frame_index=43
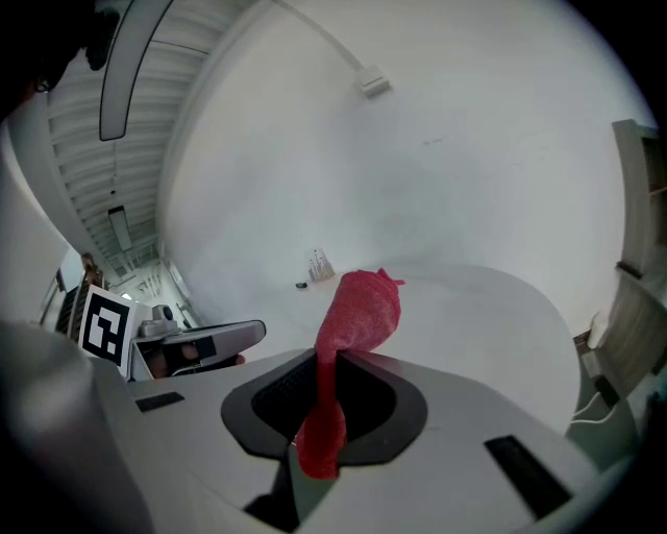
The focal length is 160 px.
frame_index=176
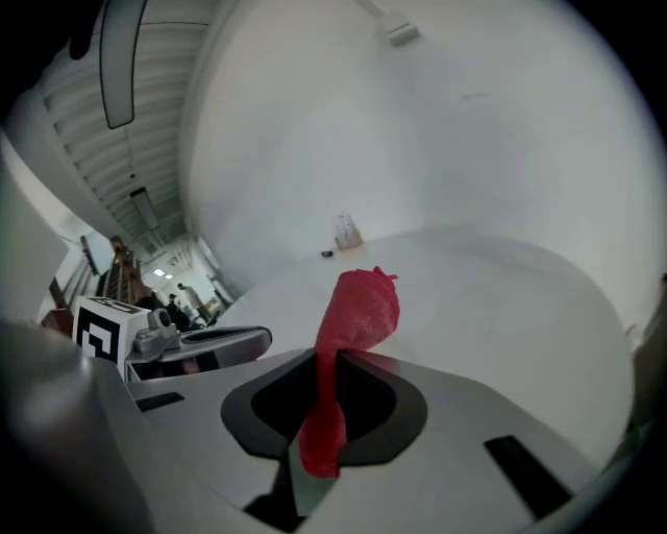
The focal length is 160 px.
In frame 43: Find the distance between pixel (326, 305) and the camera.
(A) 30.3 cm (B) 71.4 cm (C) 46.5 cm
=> (C) 46.5 cm
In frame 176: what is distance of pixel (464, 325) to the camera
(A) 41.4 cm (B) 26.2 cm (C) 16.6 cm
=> (C) 16.6 cm
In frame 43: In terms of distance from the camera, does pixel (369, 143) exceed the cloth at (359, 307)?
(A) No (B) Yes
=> (B) Yes
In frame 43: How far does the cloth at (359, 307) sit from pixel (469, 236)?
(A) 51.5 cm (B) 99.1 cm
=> (A) 51.5 cm
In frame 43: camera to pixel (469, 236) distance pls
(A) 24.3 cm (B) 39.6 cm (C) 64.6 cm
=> (B) 39.6 cm
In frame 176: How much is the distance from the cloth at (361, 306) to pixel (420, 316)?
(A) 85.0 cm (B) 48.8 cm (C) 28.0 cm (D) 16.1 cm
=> (D) 16.1 cm
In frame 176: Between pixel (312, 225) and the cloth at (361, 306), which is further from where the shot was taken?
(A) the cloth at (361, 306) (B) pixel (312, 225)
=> (B) pixel (312, 225)
